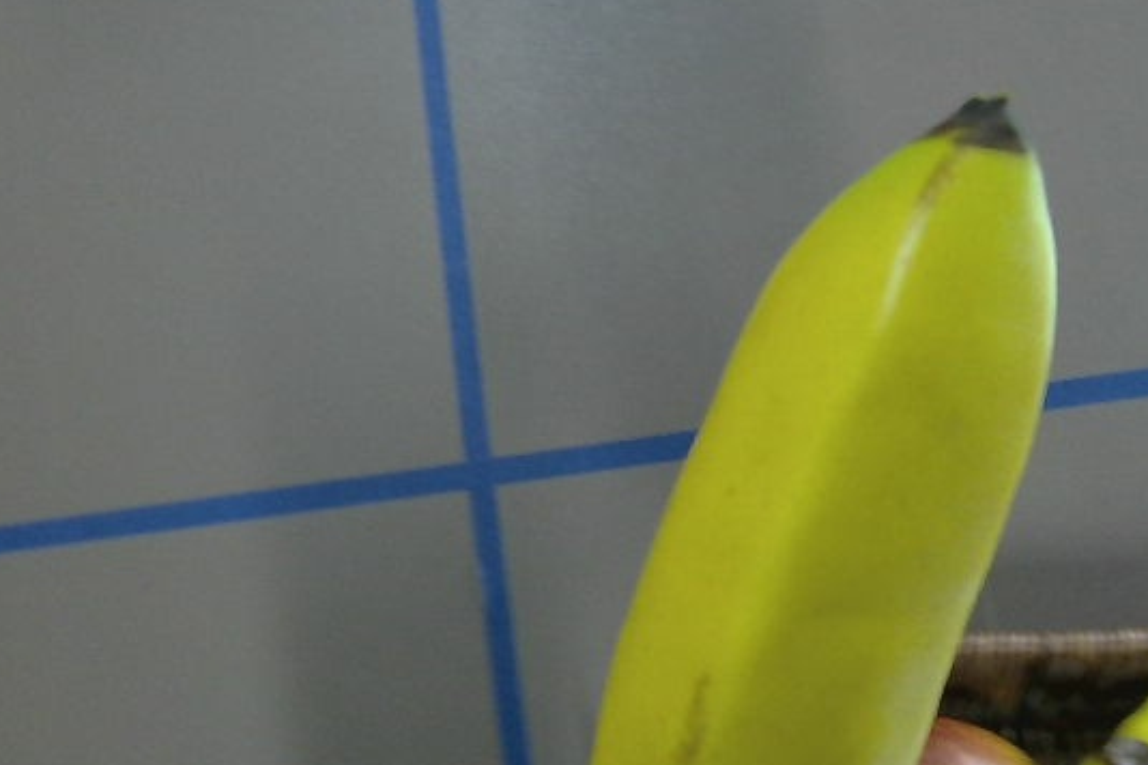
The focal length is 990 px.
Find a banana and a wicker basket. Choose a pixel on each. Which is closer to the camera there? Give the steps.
Banana: pixel (845, 488), depth ≈ 9.4 cm
Wicker basket: pixel (1056, 693), depth ≈ 32.0 cm
Compare the depths: 9.4 < 32.0
Closer to the camera: banana
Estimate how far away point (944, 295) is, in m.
0.097
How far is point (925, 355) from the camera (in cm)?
9.6
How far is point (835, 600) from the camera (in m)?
0.094
